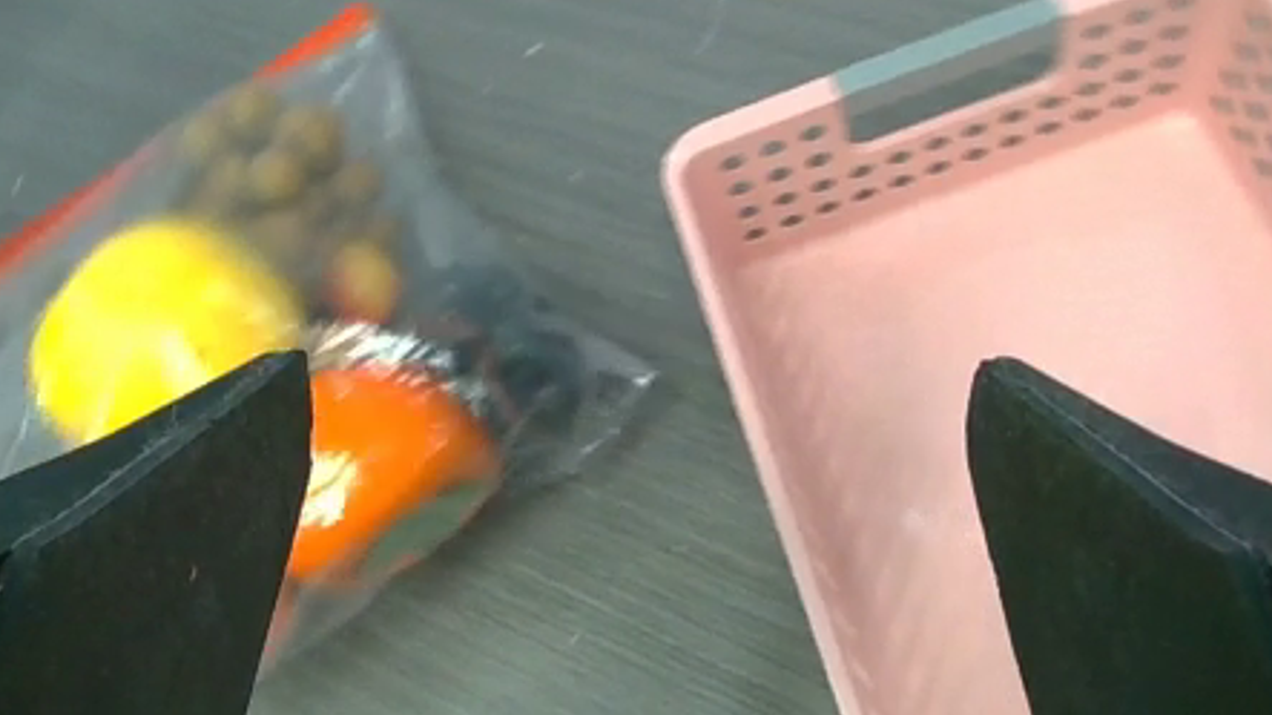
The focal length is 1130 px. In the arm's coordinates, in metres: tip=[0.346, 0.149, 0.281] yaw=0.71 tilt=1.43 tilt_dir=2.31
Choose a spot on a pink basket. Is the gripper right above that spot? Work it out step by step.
Pink basket: at (1187, 219)
Where the gripper would land: (816, 713)
Error right in the picture ≈ 0.150 m
Error up in the picture ≈ 0.162 m
Picture right, in the arm's axes = (cos(yaw), sin(yaw)) = (cos(0.71), sin(0.71)) = (0.758, 0.652)
Picture up, in the arm's axes = (-sin(yaw), cos(yaw)) = (-0.652, 0.758)
Move = error right × picture right + error up × picture up = 0.150 × (0.758, 0.652) + 0.162 × (-0.652, 0.758) = (0.008, 0.221) m
New position = tip + move = (0.346, 0.149) + (0.008, 0.221) = (0.354, 0.370) m
Distance to move = √(0.008² + 0.221²) = 0.221 m
Lined up (within 0.02 m)? 0.221 ≥ 0.02, so no
